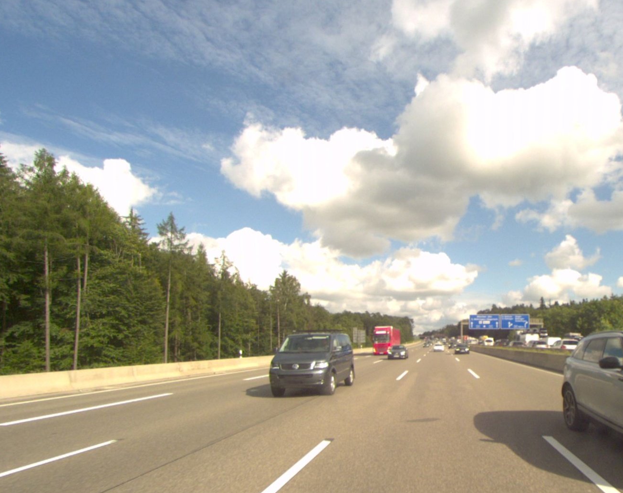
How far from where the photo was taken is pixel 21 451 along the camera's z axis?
8485 mm

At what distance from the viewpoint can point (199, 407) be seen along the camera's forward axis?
42.5ft

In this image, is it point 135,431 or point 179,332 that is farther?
point 179,332

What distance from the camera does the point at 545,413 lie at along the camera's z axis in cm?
808

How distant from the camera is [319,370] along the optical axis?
13009 millimetres

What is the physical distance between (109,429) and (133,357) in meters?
52.4

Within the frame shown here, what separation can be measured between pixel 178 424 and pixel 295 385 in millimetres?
3543

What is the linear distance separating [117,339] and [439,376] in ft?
195

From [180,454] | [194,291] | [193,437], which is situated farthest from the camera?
[194,291]

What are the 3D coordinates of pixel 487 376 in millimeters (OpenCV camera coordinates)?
(7885, 5674, 17886)

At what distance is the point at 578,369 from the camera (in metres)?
6.19

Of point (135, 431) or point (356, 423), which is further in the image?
point (135, 431)

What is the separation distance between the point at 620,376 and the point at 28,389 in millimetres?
19030

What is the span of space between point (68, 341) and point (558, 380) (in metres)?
61.1

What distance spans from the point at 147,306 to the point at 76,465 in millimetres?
59318

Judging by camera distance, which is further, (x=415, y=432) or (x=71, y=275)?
(x=71, y=275)

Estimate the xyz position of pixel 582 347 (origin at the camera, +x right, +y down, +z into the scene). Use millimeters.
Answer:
(4974, 1725, 6929)

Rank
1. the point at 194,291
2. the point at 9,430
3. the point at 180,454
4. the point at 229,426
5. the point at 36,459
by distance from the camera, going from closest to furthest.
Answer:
the point at 180,454
the point at 36,459
the point at 229,426
the point at 9,430
the point at 194,291

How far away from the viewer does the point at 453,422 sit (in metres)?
7.98

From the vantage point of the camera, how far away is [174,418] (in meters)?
11.2

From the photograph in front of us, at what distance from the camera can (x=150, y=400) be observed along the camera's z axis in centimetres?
1563

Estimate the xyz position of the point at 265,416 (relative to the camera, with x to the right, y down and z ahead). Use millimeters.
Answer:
(-1050, 4013, 10452)

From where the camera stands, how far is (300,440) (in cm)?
753
